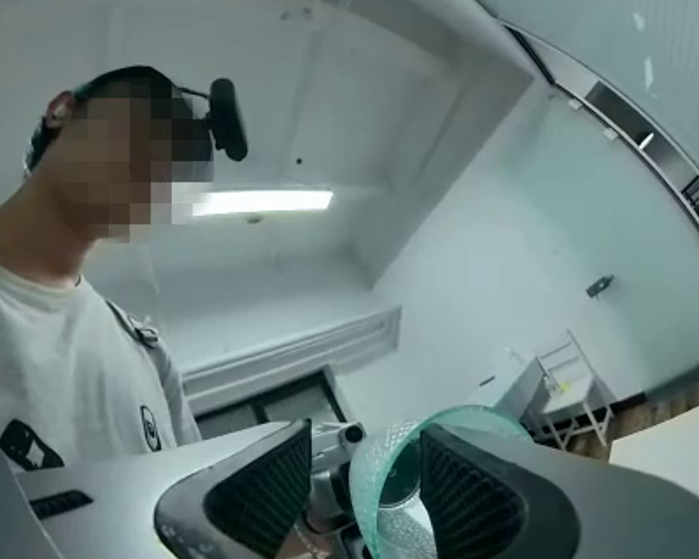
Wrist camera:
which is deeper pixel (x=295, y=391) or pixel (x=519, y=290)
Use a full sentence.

In this photo, of pixel (x=295, y=391) and pixel (x=519, y=290), the more distant one is pixel (x=295, y=391).

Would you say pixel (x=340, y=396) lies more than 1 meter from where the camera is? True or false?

True

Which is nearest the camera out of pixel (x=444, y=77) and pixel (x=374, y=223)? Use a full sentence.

For pixel (x=444, y=77) versus pixel (x=374, y=223), closer to the camera is pixel (x=444, y=77).

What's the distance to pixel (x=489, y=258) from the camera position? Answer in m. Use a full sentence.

The z-distance from the camera to pixel (x=489, y=258) is 2.13 meters.

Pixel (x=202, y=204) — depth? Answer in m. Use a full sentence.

The camera sees pixel (x=202, y=204) at a depth of 1.71 meters.

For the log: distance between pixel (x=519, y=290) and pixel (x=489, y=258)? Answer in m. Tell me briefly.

Straight-line distance, pixel (x=519, y=290) to pixel (x=489, y=258): 0.37 meters.

